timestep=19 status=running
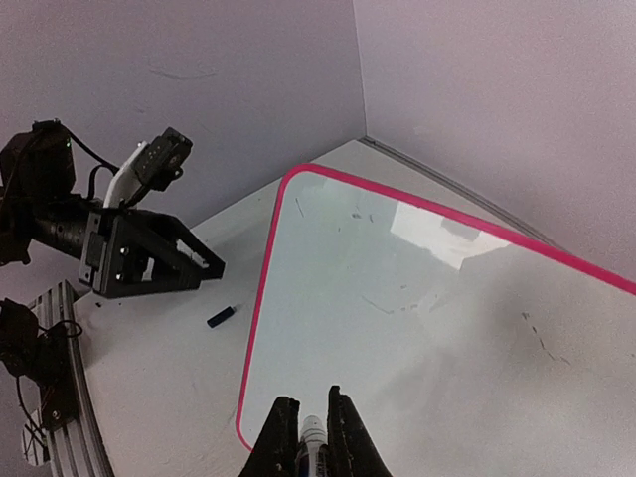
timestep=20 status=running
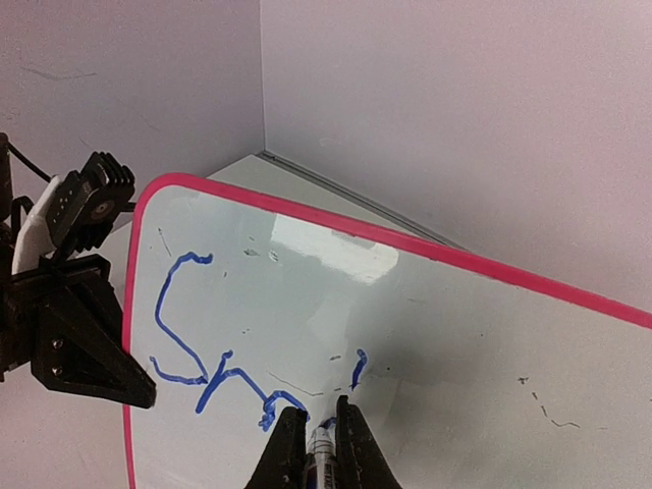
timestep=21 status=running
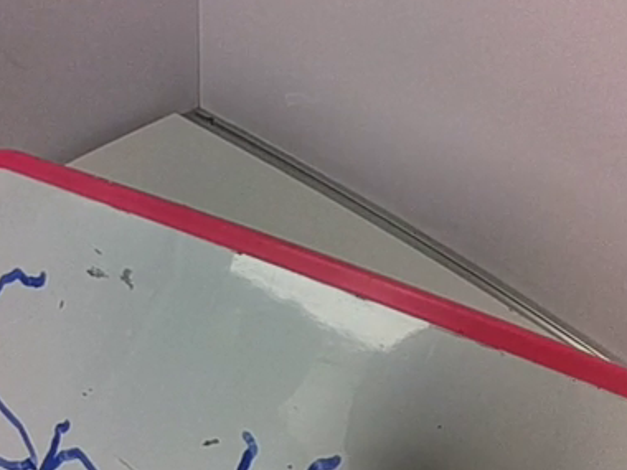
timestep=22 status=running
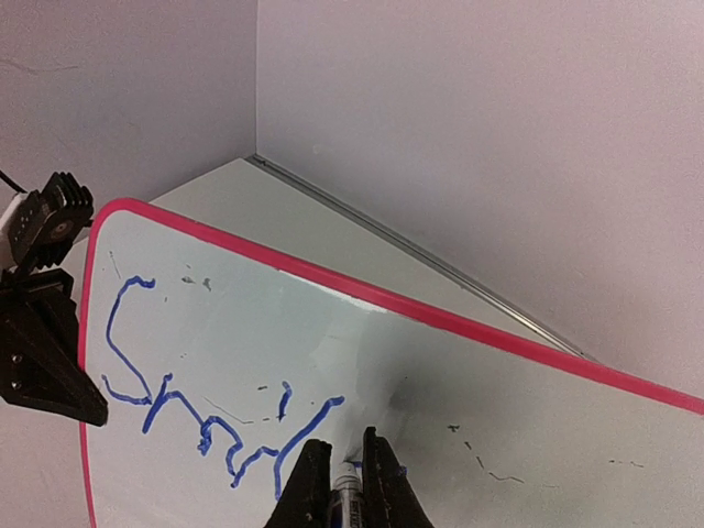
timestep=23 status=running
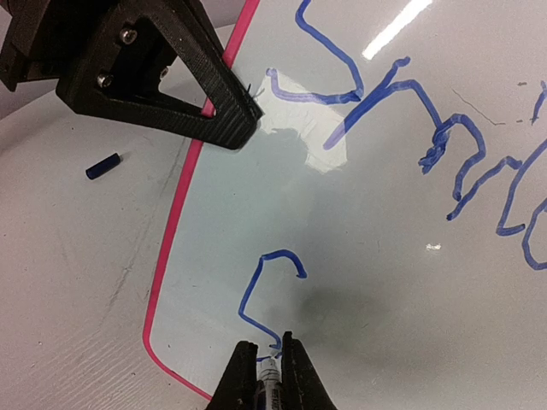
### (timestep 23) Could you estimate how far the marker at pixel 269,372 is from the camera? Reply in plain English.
The camera depth at the marker at pixel 269,372 is 8.4 cm.

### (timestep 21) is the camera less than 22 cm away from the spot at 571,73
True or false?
false

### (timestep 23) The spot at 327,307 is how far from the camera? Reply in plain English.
The estimated depth of the spot at 327,307 from the camera is 13.2 cm.

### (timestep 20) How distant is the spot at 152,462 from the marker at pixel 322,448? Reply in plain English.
Measured in 3D, the distance from the marker at pixel 322,448 to the spot at 152,462 is 17.1 cm.

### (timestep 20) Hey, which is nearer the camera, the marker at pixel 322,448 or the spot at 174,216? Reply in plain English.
Of the marker at pixel 322,448 and the spot at 174,216, nearest the camera position is the marker at pixel 322,448.

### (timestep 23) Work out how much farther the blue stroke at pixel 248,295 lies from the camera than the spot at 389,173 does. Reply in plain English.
The blue stroke at pixel 248,295 sits deeper in the scene than the spot at 389,173, by 3.8 cm.

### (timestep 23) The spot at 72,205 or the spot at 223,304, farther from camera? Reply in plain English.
Depth comparison of the spot at 72,205 and the spot at 223,304: the farther is the spot at 72,205.

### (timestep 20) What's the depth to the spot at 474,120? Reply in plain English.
The spot at 474,120 is at a depth of 42.0 cm.

